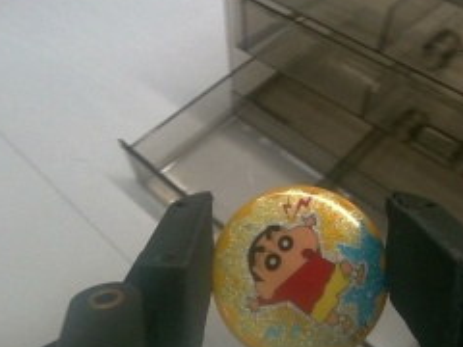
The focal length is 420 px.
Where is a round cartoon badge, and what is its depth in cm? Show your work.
Location: (299, 292)
Edge pixels: (215, 276), (382, 276)
Span in the image = 382 - 215 = 167 px
Physical span ≈ 3.5 cm
Depth = focal length · physical span / span in the image = 420 · 3.5 / 167 = 8.8 cm
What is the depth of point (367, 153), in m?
0.20
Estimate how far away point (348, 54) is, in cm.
17.1
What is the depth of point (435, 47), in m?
0.14
